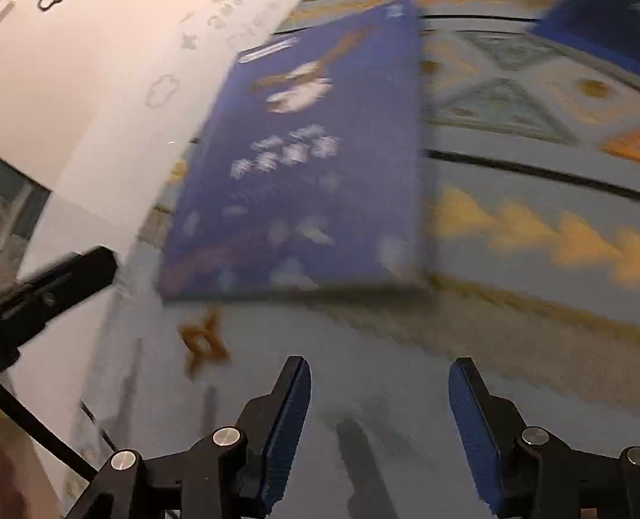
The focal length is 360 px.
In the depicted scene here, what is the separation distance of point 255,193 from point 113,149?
0.966 feet

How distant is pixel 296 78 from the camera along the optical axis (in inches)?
9.11

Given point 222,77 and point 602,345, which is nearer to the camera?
point 602,345

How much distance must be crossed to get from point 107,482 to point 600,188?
7.65 inches

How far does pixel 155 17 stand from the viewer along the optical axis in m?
0.68

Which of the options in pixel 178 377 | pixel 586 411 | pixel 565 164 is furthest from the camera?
pixel 178 377

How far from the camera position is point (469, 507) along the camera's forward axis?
0.326 ft

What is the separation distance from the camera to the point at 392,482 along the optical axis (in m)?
0.12

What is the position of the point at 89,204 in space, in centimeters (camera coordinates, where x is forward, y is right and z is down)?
(34.8, -26.4, -6.3)

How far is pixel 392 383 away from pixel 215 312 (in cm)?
10.3

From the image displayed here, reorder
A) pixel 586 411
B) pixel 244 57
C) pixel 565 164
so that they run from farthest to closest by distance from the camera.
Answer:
pixel 244 57
pixel 565 164
pixel 586 411

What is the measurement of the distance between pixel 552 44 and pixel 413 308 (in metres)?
0.18

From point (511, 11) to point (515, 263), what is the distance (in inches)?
7.50

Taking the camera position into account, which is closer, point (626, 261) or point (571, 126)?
point (626, 261)

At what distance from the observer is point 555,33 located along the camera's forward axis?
0.15 meters

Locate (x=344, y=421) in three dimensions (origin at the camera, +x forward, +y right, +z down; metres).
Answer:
(0.134, 0.008, 0.065)

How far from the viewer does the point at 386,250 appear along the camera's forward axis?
0.15 meters

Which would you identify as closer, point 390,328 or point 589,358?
point 589,358

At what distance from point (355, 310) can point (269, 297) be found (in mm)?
46

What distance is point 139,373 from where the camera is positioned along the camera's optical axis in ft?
0.66

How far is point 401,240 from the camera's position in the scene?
152 millimetres

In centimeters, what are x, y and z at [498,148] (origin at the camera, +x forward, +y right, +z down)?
(14.8, 8.1, -5.3)

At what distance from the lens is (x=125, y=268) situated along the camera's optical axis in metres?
0.25
